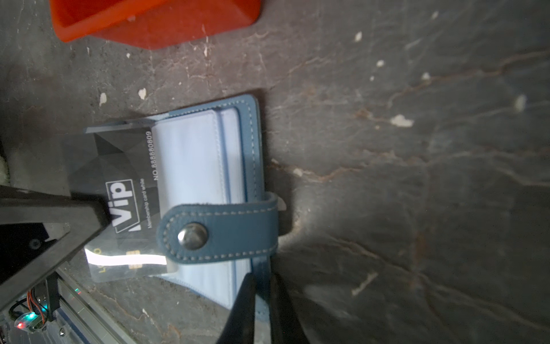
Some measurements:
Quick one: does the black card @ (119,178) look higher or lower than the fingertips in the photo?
higher
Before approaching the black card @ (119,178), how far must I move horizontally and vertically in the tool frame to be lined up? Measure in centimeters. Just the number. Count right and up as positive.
-8.5, 3.2
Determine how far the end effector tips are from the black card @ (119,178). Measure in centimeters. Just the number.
10.0
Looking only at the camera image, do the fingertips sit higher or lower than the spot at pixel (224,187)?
lower
